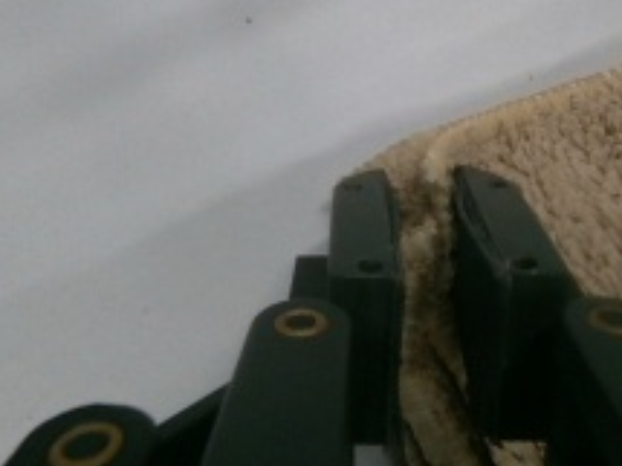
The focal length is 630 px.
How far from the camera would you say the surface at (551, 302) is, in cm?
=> 7.1 cm
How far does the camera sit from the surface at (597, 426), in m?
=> 0.057 m
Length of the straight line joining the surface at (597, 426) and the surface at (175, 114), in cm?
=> 9.1 cm
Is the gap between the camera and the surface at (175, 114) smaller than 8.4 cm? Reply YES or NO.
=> NO
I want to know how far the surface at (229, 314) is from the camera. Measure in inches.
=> 4.3 in
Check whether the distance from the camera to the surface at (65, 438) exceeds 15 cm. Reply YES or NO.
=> NO
